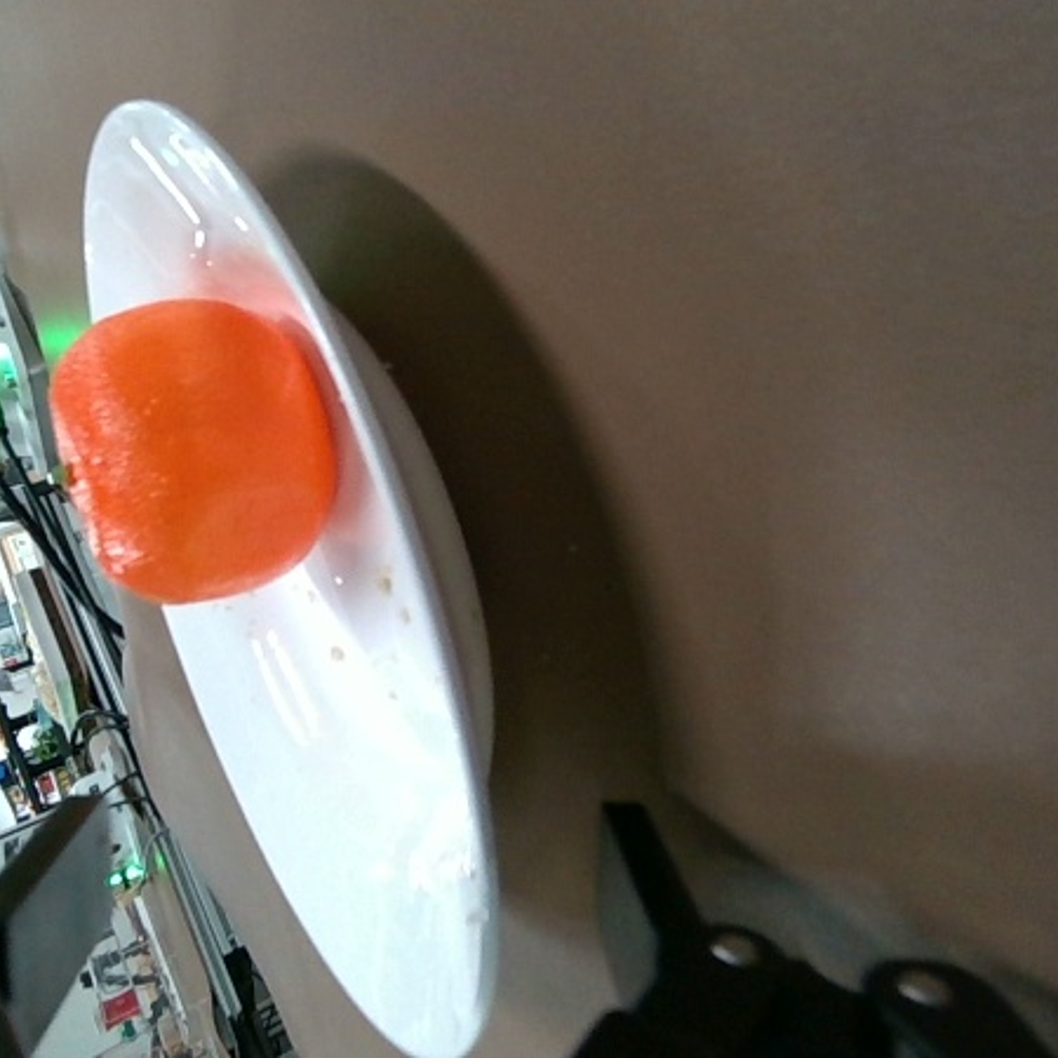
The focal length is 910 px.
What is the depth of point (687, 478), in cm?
11.7
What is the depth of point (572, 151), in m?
0.117
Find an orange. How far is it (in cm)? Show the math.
Position in the image: (191, 454)
Opposite edges: (163, 302), (236, 594)
Size in pixels = √((236 − 163)² + (594 − 302)²) = 301 px
Actual size ≈ 6.8 cm
Depth = focal length × actual size ÷ size in pixels = 910 × 6.8 ÷ 301 = 20.6 cm
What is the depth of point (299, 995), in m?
0.498
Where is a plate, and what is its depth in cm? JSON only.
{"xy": [367, 706], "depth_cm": 23.1}
